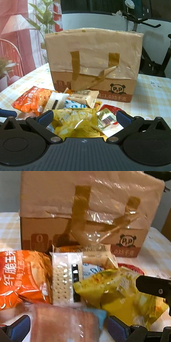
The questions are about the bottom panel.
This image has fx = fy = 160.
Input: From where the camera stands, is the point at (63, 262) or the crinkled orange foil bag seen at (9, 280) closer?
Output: The point at (63, 262) and the crinkled orange foil bag seen at (9, 280) differ in depth, and the closer of them is the crinkled orange foil bag seen at (9, 280).
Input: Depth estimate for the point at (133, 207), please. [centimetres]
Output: The depth of the point at (133, 207) is 30.7cm.
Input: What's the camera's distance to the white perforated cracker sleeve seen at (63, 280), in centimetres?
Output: In camera coordinates, the white perforated cracker sleeve seen at (63, 280) has a depth of 22.2cm.
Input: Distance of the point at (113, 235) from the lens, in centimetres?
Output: The point at (113, 235) appears at a camera distance of 34.1cm.
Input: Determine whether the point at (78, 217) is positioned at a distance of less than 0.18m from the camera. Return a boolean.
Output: False
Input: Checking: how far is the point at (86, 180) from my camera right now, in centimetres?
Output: Along the camera's viewing axis, the point at (86, 180) is 25.4cm out.
